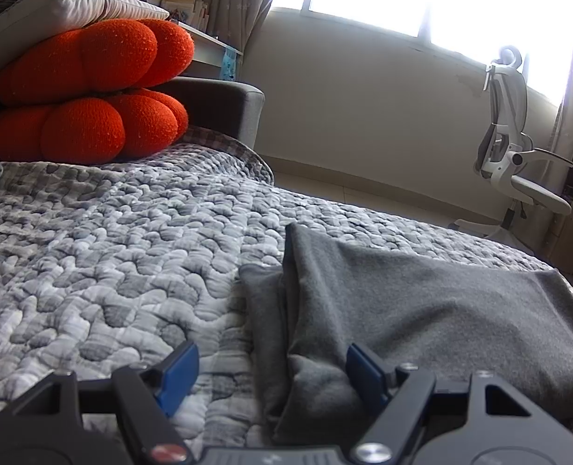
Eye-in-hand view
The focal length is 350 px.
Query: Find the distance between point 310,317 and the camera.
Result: 0.149 m.
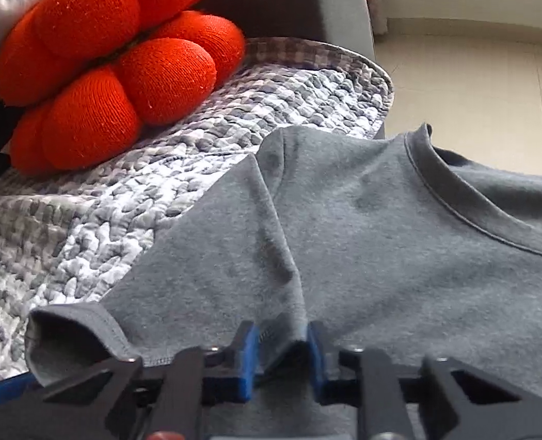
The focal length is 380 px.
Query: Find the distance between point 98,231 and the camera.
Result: 0.267 m.
